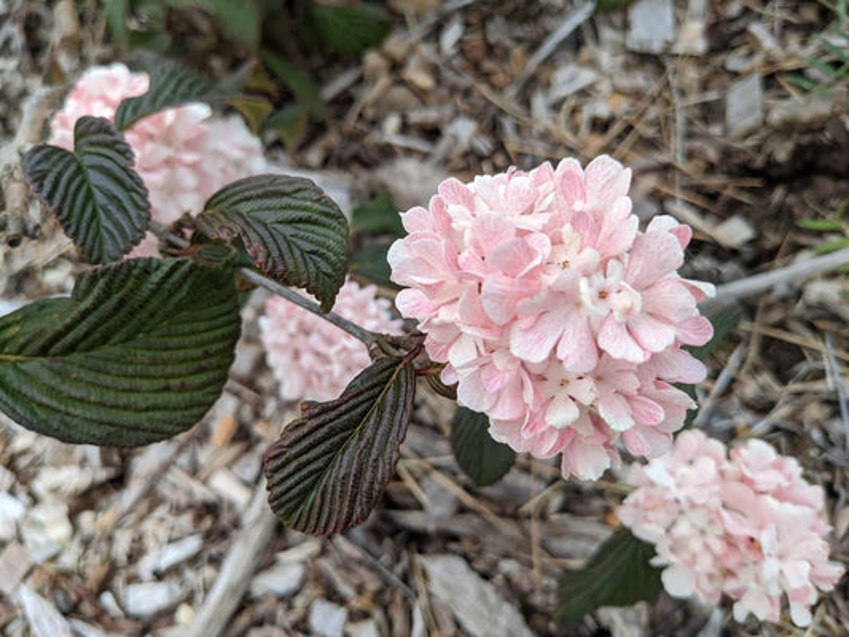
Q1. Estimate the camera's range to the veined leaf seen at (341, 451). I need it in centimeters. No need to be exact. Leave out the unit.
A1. 31

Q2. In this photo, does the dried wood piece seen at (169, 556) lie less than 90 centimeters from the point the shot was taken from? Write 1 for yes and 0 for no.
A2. 1

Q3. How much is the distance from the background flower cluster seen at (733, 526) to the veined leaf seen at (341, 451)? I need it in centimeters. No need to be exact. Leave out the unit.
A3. 12

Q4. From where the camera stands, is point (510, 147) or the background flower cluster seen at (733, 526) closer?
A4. background flower cluster seen at (733, 526)

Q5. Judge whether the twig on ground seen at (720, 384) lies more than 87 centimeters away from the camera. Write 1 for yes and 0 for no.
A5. 0

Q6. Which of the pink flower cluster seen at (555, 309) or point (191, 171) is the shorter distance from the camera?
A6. pink flower cluster seen at (555, 309)

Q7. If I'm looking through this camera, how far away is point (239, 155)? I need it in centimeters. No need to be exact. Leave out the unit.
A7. 43

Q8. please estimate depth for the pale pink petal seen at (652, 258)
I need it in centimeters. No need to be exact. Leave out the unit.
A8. 28

